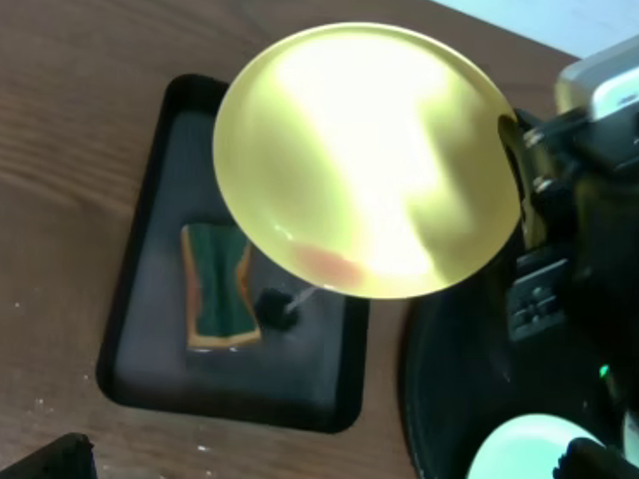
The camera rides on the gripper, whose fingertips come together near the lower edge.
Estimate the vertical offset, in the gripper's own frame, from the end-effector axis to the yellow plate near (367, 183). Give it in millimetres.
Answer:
down by 30 millimetres
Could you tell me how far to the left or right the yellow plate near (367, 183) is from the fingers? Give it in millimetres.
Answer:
right by 23 millimetres
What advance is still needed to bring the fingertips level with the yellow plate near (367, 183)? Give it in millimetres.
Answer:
252 millimetres
